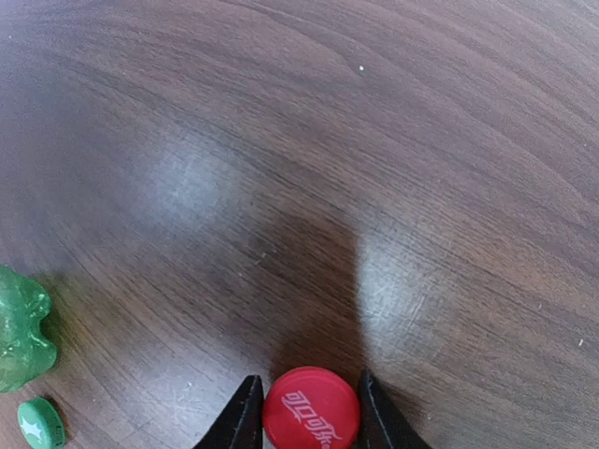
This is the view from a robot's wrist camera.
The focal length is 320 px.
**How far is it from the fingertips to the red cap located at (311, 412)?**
1.0 cm

